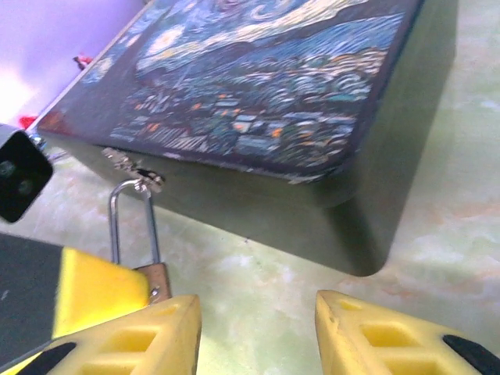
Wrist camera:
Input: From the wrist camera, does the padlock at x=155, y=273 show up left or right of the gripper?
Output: left
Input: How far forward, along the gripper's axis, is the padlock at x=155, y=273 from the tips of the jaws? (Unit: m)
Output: approximately 0.04 m
